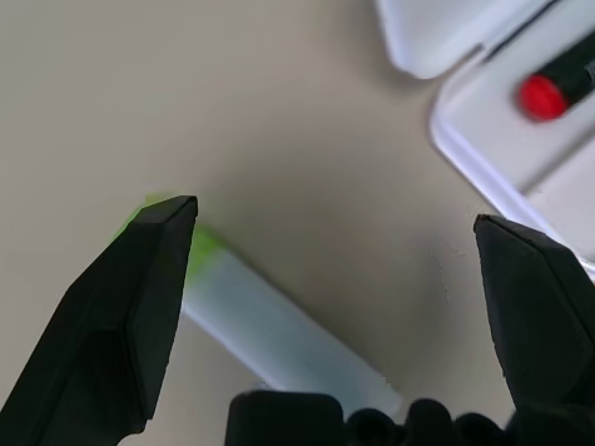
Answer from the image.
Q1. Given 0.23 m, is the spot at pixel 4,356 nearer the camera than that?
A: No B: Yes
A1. B

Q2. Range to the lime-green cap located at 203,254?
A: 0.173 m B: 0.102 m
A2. A

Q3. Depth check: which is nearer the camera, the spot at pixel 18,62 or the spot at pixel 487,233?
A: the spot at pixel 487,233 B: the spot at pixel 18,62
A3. A

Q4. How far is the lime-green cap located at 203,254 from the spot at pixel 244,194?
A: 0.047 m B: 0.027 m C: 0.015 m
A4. B

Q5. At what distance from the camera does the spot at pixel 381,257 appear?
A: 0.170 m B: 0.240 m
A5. A

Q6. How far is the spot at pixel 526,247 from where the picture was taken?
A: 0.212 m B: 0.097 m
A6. B

